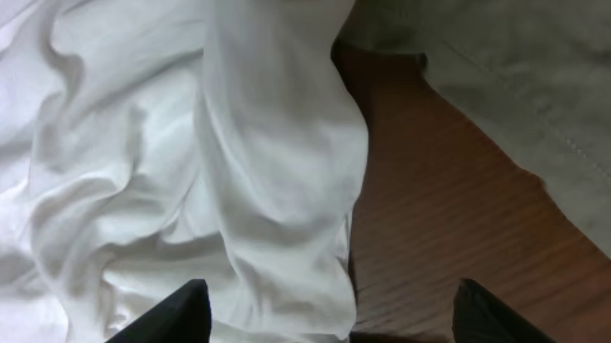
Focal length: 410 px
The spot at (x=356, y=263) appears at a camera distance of 210 mm.
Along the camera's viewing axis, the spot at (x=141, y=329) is 71 mm out.
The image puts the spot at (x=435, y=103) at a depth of 198 mm.
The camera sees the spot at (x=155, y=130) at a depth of 211 mm.
